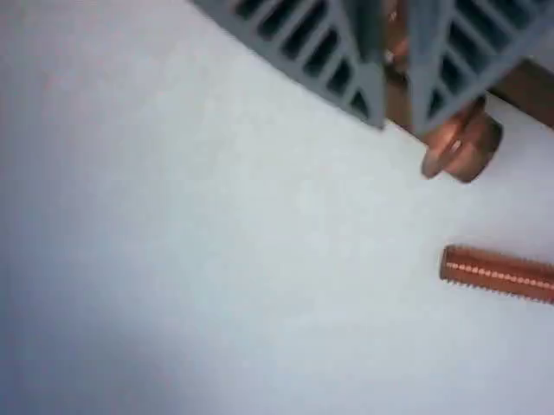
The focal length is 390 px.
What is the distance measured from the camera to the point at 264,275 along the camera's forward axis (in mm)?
183

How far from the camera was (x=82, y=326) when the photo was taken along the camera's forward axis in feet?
0.565

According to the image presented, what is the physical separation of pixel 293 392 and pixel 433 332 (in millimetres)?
66

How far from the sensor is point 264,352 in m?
0.168

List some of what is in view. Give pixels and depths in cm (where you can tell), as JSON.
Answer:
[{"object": "white paper sheet", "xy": [215, 258], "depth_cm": 18.7}, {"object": "copper-coloured metal bolt", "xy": [463, 148]}]

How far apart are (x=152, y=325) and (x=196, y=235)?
46 mm

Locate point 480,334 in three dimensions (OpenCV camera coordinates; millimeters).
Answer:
(90, 56, 172)

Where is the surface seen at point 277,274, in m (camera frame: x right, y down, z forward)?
(0.000, 0.031, 0.183)

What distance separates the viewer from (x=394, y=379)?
16.4 cm

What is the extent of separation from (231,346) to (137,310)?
0.149 ft

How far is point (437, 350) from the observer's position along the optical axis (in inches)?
6.66

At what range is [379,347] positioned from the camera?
0.170 m

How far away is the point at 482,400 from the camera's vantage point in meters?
0.161

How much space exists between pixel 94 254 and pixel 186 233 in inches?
1.72

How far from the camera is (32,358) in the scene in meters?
0.166
